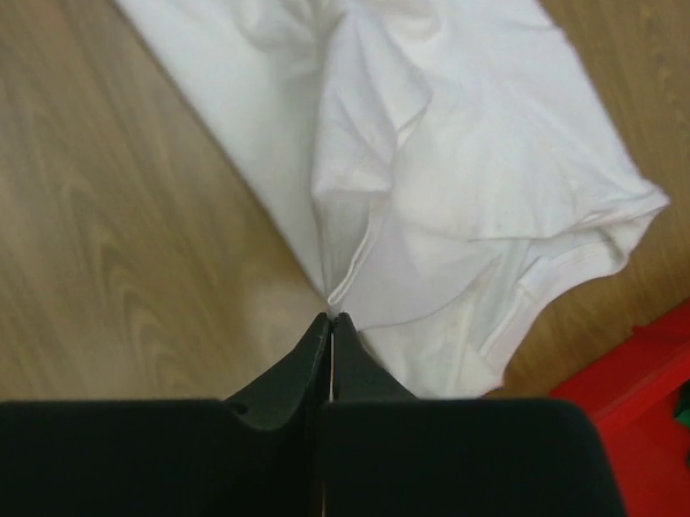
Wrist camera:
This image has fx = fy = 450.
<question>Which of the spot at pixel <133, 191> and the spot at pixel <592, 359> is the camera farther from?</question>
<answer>the spot at pixel <592, 359></answer>
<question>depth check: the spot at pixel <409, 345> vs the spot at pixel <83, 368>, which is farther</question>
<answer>the spot at pixel <409, 345></answer>
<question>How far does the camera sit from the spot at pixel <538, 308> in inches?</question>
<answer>about 13.4 inches</answer>
